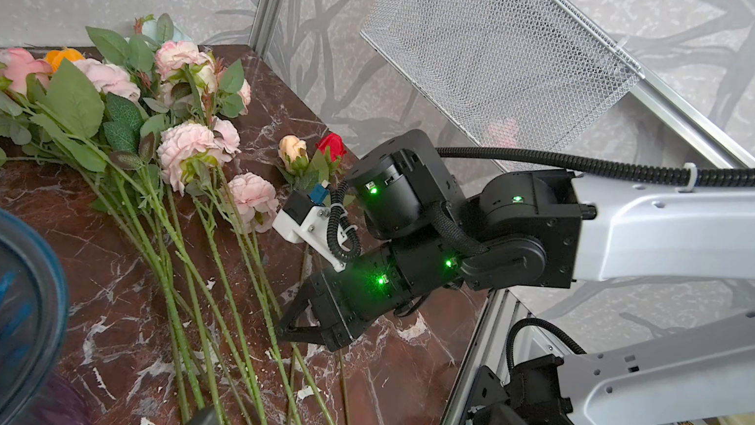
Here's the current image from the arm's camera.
A person stands opposite the camera, facing it. Is 'reach right from the pink flower near (253, 192)' the right advice for getting the frilly pink bloom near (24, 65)?
a. yes
b. no
a
If something is placed just right of the frilly pink bloom in the picture, is it on the side of the frilly pink bloom that faces the red rose near (331, 141)?
a. yes
b. no
a
